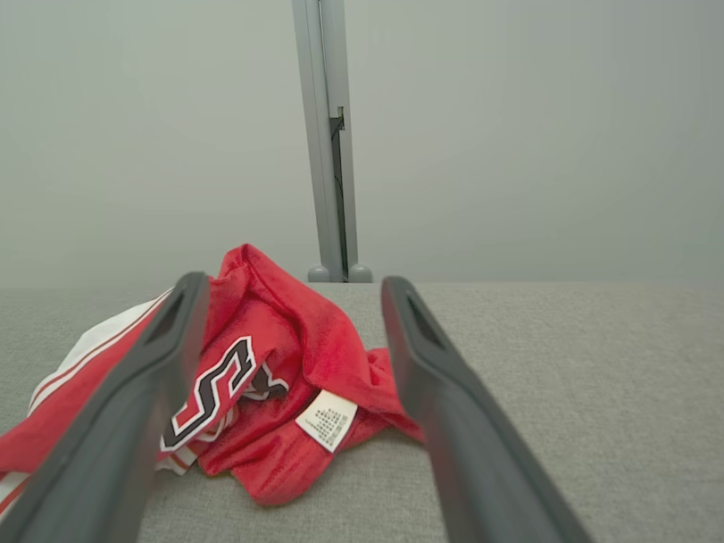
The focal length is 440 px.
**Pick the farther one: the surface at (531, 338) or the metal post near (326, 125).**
the metal post near (326, 125)

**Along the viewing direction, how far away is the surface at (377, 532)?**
20.8 centimetres

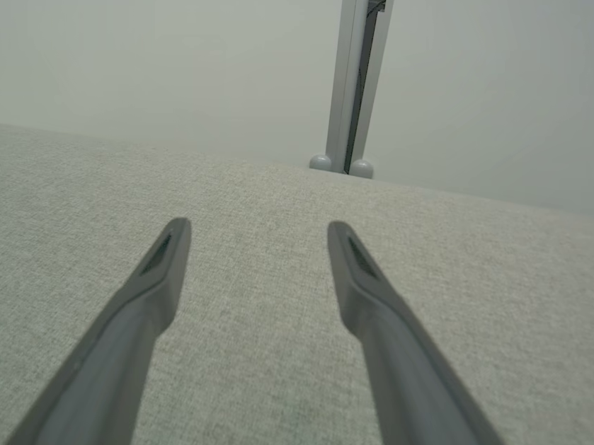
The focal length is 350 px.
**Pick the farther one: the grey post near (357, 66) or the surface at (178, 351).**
the grey post near (357, 66)

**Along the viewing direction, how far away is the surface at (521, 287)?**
20.6 centimetres

